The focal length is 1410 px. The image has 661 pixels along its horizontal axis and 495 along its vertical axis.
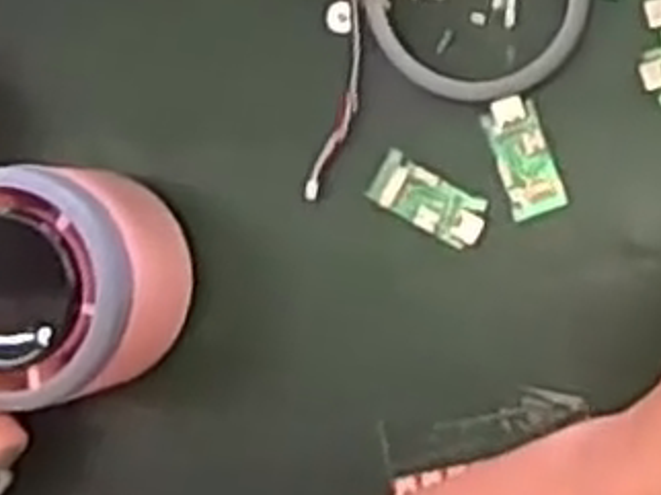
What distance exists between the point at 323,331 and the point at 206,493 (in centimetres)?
5.5

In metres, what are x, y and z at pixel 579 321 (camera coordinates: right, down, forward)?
(0.066, 0.019, 0.369)

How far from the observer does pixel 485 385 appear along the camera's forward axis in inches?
14.62

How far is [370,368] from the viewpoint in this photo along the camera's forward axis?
1.239 ft

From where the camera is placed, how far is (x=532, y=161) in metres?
0.370

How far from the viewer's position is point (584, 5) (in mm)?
365

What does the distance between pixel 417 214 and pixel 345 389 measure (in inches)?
1.99

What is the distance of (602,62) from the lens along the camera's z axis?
367mm

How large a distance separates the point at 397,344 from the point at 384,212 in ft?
0.116

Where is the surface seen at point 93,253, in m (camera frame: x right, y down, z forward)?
(-0.056, 0.001, 0.339)

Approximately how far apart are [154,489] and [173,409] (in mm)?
22

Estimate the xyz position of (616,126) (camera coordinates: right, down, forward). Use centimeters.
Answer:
(7.6, -3.2, 36.7)

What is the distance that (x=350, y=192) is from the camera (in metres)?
0.380

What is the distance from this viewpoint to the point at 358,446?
0.377 metres

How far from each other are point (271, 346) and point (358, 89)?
0.074 m

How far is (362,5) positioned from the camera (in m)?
0.376

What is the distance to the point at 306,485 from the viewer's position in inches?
14.94
